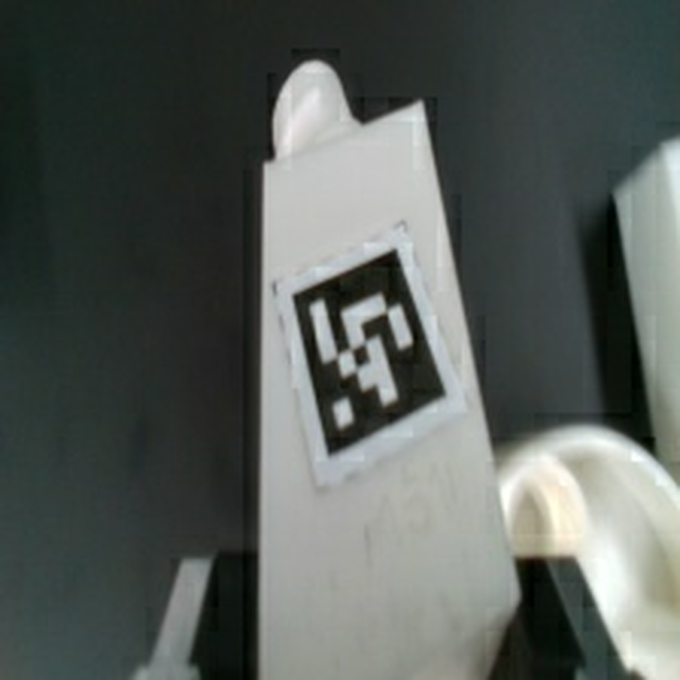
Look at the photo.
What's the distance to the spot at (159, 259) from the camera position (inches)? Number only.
7.5
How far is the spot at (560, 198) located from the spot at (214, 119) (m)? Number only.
0.143
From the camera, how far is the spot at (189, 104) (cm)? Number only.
19.6
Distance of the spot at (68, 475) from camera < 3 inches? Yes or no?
no
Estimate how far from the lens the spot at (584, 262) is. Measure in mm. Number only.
197
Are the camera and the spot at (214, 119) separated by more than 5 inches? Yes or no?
yes
